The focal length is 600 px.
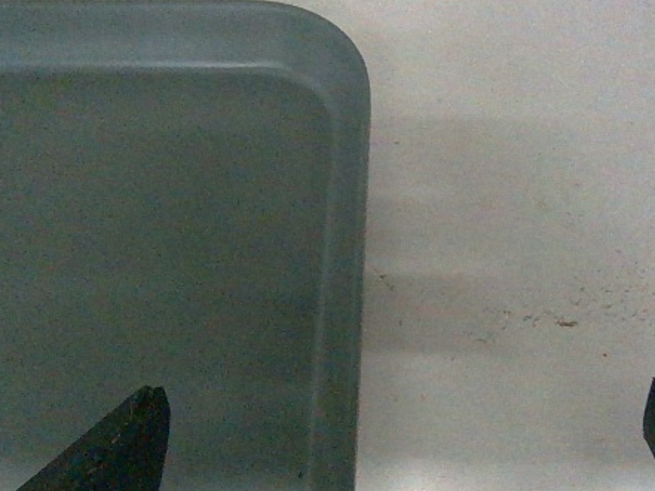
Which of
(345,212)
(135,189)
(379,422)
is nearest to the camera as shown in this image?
(379,422)

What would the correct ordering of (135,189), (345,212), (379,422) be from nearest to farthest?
(379,422) < (345,212) < (135,189)

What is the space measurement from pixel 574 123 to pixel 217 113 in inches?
3.93

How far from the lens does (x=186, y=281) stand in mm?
143

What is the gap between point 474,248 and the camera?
0.480 ft

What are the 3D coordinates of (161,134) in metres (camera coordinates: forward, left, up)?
(0.167, 0.046, 0.031)

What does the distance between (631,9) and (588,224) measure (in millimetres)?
77

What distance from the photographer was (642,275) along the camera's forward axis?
5.41 inches

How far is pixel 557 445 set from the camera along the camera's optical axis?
0.375 feet

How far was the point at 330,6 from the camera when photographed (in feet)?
0.613

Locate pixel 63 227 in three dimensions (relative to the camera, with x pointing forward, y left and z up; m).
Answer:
(0.156, 0.068, 0.004)

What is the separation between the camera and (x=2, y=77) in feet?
0.592

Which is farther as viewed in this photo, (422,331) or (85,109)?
(85,109)

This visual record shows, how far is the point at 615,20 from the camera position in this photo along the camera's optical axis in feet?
0.576

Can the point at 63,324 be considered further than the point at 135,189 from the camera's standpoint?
No

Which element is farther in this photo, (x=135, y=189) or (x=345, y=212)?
(x=135, y=189)

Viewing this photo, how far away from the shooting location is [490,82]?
0.564ft

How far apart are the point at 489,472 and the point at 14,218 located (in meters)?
0.132

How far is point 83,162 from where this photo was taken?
165 mm

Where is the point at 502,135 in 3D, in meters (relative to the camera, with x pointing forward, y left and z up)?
(0.167, -0.049, 0.031)

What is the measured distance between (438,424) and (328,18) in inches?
4.88

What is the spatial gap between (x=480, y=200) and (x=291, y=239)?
1.99 inches

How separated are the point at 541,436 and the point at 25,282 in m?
0.123
